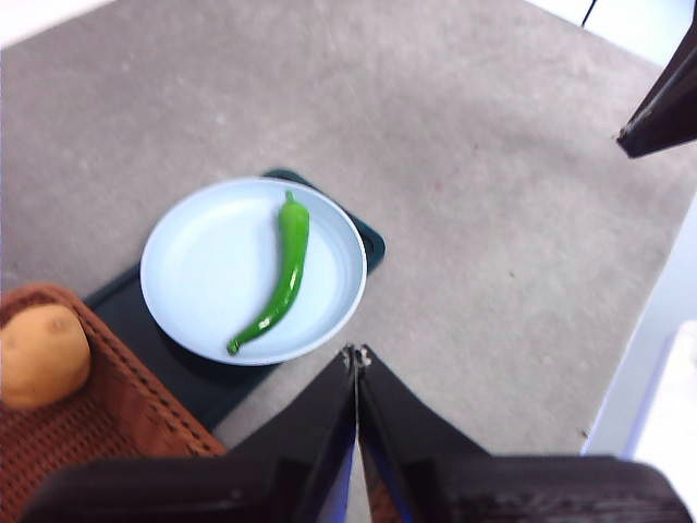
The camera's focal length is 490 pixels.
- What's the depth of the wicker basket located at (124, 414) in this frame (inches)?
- The depth is 14.7 inches.
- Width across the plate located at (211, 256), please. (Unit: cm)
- 20.0 centimeters wide.
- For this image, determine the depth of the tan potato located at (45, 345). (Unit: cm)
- Approximately 32.5 centimeters.
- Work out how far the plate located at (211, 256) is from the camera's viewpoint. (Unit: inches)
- Roughly 18.9 inches.
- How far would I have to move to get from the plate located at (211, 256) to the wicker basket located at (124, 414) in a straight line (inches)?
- That's roughly 6.5 inches.
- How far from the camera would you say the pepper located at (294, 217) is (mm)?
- About 494 millimeters from the camera.
